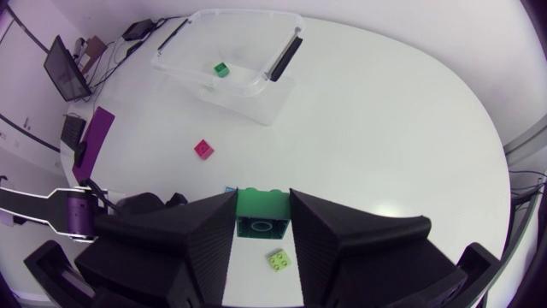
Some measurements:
> I want to know how far point (402, 154) is from the camera. I need it in meters.
0.333 m
> Give the depth of point (368, 98) relative to the camera. I need it in meters.
0.392 m
> quick check: point (368, 133) or point (153, 161) closer to cam?
Point (368, 133)
> How far is point (283, 183) from me, looking through this camera in meters?
0.370 m
